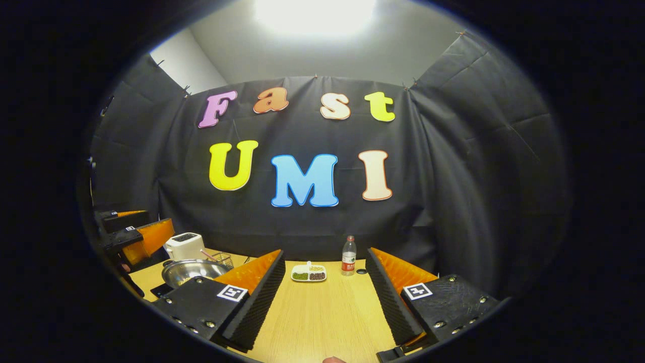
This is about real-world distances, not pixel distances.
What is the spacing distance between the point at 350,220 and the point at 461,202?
553 mm

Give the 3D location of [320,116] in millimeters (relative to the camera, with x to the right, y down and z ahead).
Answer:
(-18, -440, 830)

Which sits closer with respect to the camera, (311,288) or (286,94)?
(311,288)

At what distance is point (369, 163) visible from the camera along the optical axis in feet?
2.642

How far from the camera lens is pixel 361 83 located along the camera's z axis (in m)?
0.877

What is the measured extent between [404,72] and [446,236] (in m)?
2.414

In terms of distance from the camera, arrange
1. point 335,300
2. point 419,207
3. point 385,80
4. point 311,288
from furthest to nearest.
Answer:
point 385,80 → point 419,207 → point 311,288 → point 335,300

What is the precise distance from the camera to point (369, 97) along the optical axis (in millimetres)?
855

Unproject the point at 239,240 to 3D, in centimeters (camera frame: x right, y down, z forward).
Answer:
(-48.2, 35.7, 78.8)

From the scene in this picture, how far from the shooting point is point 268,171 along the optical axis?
2.647 ft

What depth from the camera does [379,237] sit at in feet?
2.573

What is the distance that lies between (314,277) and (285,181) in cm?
53.8

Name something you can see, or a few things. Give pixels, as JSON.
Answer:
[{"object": "small wire basket", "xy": [221, 259]}]

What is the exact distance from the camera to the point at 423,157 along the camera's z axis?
752 millimetres

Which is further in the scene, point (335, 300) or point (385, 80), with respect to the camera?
point (385, 80)

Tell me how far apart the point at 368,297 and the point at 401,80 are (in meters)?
2.554

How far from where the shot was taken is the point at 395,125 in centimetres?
83.1

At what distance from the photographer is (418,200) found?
0.758 m
